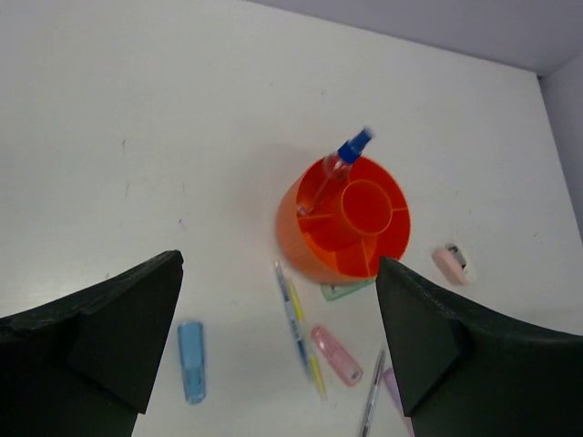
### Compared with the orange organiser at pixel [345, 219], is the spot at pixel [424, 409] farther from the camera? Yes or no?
No.

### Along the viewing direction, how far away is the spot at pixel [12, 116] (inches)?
About 15.6 in.

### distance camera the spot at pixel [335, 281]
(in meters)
I'd estimate 0.416 m.

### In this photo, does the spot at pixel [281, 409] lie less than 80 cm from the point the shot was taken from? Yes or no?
Yes.

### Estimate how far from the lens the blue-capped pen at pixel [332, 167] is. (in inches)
About 15.7 in from the camera.

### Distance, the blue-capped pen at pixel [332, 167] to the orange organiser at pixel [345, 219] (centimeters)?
Somewhere around 6.4 cm.

